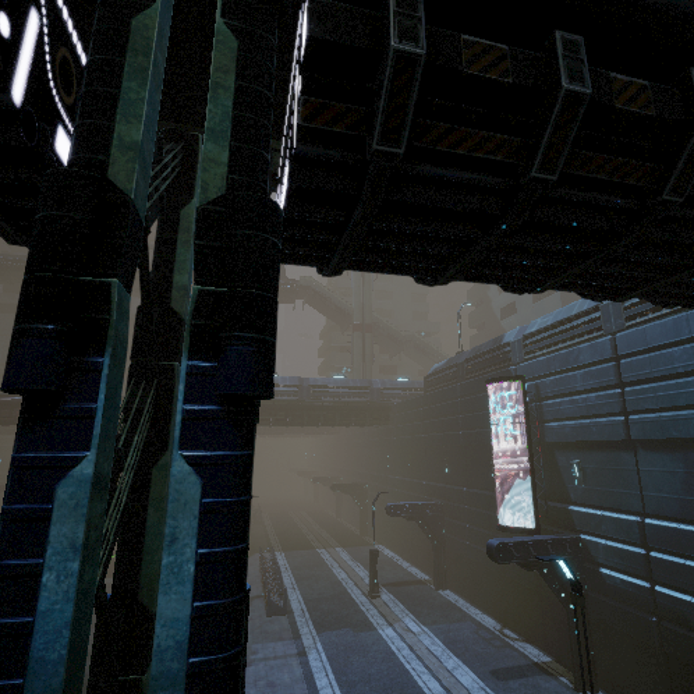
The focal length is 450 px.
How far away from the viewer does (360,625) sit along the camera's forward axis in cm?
2185

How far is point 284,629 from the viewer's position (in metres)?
21.6

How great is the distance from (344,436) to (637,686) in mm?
43160

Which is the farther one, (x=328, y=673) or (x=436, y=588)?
(x=436, y=588)

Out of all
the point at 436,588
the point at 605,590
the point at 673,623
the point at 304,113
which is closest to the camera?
the point at 304,113

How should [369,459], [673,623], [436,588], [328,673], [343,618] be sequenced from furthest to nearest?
[369,459] → [436,588] → [343,618] → [328,673] → [673,623]

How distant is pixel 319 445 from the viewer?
243ft

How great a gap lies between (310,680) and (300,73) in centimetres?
1955

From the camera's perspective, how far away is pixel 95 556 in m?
2.53

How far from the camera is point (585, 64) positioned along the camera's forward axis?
3.24m

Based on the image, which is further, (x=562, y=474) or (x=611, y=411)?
(x=562, y=474)

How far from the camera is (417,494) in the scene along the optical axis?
107 feet

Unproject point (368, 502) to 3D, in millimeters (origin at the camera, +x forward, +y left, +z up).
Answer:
(44576, -2267, -15293)

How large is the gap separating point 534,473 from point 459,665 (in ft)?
26.0

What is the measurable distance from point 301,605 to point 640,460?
19.0 m

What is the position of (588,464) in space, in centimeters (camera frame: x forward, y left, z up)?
(1635, -906, -438)

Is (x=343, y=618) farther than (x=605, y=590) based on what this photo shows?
Yes

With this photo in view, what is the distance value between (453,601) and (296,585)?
383 inches

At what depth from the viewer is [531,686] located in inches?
623

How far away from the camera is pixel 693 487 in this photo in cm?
1240

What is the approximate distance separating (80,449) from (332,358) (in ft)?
200

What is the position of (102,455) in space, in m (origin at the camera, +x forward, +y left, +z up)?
(2.52, 1.32, -0.58)

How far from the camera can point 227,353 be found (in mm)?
2650
